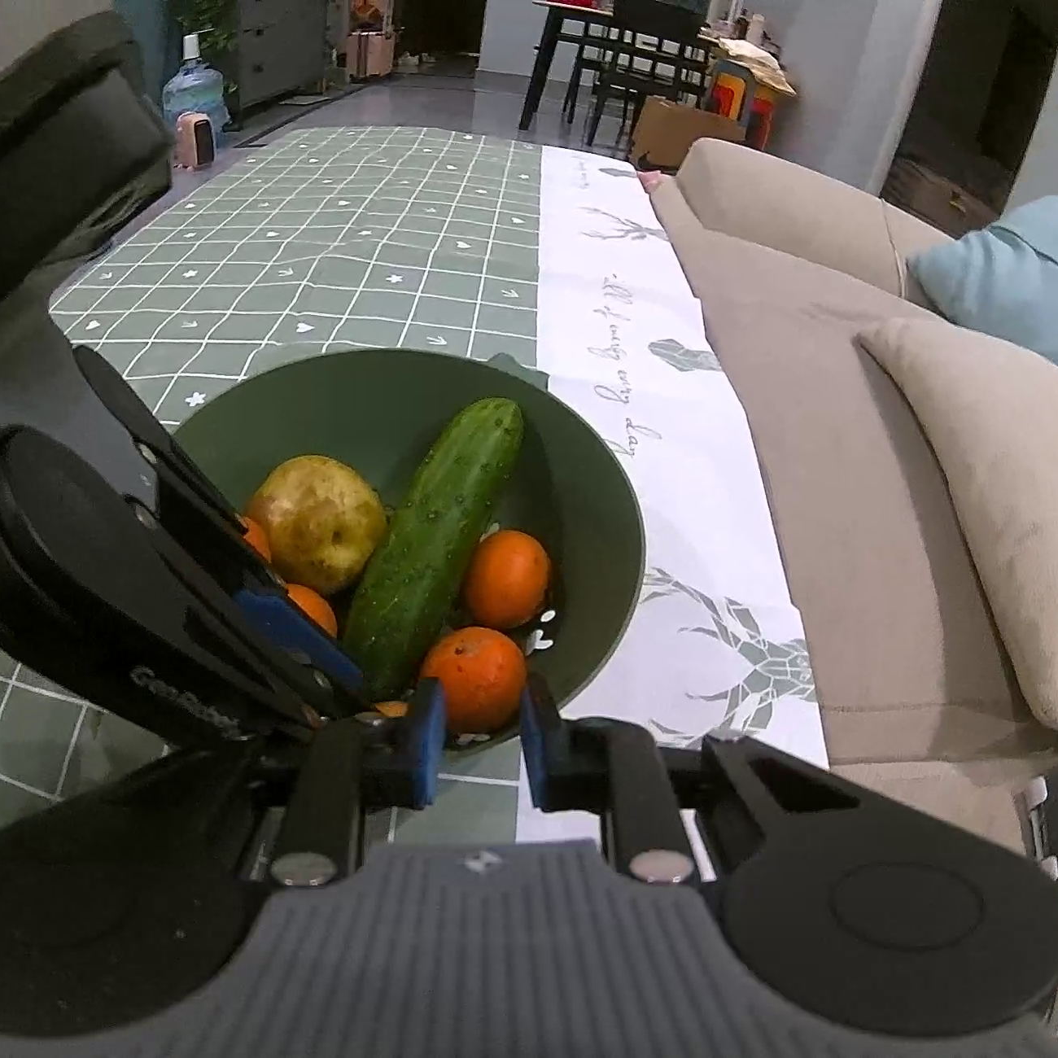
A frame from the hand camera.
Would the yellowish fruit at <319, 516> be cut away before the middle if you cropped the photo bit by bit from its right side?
no
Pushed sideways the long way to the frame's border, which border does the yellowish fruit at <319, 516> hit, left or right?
right
